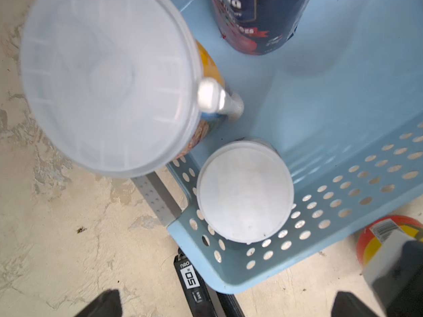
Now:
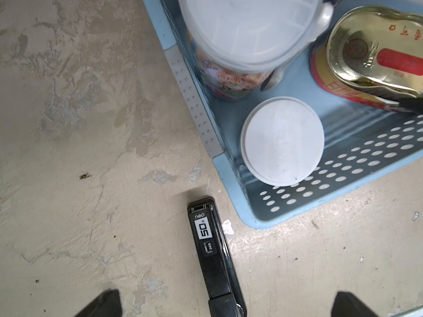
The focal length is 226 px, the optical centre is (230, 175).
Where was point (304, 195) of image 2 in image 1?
[282, 247]
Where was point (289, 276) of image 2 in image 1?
[299, 308]
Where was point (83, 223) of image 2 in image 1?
[89, 272]
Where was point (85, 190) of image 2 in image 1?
[84, 242]
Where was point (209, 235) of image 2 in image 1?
[197, 284]
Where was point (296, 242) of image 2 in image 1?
[300, 272]
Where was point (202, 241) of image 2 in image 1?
[190, 291]
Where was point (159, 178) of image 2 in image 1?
[146, 223]
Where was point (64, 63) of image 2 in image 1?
[40, 128]
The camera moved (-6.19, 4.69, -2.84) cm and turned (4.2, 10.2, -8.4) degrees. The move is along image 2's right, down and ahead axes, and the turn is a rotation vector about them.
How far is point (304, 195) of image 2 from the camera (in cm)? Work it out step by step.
Match in image 1: (282, 247)
Lens distortion: small, but non-square pixels can throw off triangulation
Depth ~ 19.1 cm
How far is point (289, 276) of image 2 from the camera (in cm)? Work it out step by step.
Match in image 1: (299, 308)
Lens distortion: small, but non-square pixels can throw off triangulation
Depth ~ 27.3 cm
